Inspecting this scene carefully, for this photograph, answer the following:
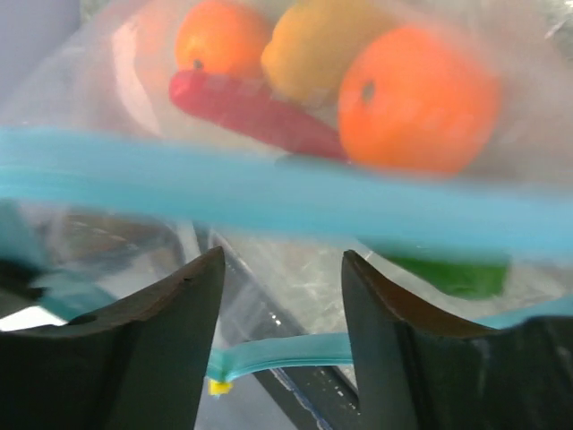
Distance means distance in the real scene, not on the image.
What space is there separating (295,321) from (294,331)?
1.6 cm

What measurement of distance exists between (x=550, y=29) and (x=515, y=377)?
19.5cm

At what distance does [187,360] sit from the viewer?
0.329ft

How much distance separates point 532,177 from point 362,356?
0.509ft

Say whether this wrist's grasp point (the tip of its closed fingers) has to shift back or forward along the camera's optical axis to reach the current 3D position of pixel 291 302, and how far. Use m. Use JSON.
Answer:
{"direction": "forward", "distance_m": 0.219}

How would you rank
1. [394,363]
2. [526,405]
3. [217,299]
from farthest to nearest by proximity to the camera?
[217,299] > [394,363] > [526,405]

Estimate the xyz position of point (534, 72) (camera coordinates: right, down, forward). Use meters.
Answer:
(0.122, -0.071, 0.176)

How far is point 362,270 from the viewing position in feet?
0.370

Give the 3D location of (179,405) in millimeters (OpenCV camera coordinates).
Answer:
(-31, 52, 94)

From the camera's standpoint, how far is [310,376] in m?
0.383

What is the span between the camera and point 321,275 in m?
0.325

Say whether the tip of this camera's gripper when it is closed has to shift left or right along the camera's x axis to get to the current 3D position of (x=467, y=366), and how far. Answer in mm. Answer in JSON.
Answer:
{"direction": "right", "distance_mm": 29}

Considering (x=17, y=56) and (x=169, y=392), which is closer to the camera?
(x=169, y=392)

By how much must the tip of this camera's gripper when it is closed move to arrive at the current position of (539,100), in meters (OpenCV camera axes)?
(0.132, -0.076, 0.030)

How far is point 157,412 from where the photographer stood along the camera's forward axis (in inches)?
3.20

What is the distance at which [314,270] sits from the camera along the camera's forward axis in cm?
32.9

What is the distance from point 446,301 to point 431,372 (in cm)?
21.8

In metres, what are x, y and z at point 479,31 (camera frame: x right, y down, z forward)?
(0.100, -0.097, 0.186)

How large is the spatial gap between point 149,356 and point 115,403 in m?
0.011

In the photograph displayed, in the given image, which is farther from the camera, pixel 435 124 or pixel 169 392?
pixel 435 124

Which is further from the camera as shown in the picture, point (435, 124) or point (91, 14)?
point (91, 14)

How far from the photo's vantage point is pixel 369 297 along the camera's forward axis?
9.3 cm

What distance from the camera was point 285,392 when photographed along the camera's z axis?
1.384 ft

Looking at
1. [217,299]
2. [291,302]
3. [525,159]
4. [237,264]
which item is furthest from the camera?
[237,264]

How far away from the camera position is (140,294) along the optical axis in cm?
9.3

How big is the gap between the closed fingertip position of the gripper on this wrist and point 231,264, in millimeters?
286

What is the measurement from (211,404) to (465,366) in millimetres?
651
